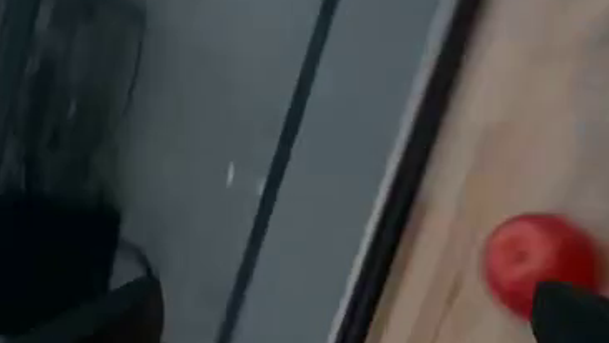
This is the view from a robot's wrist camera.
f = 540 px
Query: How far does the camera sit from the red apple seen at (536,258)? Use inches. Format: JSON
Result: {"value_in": 13.9}
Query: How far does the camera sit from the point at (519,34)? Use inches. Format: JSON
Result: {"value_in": 17.9}
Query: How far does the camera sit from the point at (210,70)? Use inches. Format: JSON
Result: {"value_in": 91.2}
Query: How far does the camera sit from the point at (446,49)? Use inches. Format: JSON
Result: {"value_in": 19.6}
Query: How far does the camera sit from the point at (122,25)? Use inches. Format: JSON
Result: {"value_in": 106.8}
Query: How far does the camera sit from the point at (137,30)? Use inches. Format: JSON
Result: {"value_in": 109.2}
